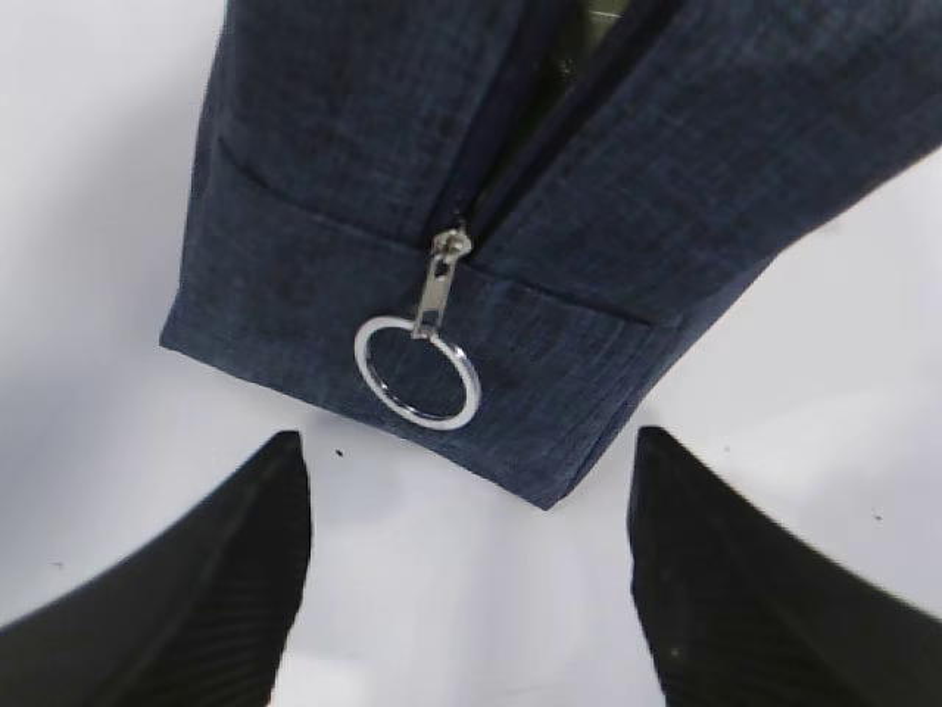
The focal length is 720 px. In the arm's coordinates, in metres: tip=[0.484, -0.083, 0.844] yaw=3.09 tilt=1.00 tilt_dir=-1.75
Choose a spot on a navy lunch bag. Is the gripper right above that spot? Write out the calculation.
Navy lunch bag: at (588, 193)
Where the gripper would land: (396, 598)
Gap right in the image ≈ 0.016 m
Gap up in the image ≈ 0.043 m
Image right, in the arm's axes = (cos(yaw), sin(yaw)) = (cos(3.09), sin(3.09)) = (-0.999, 0.052)
Image up, in the arm's axes = (-sin(yaw), cos(yaw)) = (-0.052, -0.999)
Move = gap right · image right + gap up · image up = 0.016 · (-0.999, 0.052) + 0.043 · (-0.052, -0.999) = (-0.018, -0.042) m
Target = tip + move = (0.484, -0.083) + (-0.018, -0.042) = (0.466, -0.125) m
Length of the move = √((-0.018)² + (-0.042)²) = 0.046 m
Lined up (within 0.02 m)? 0.046 ≥ 0.02, so no
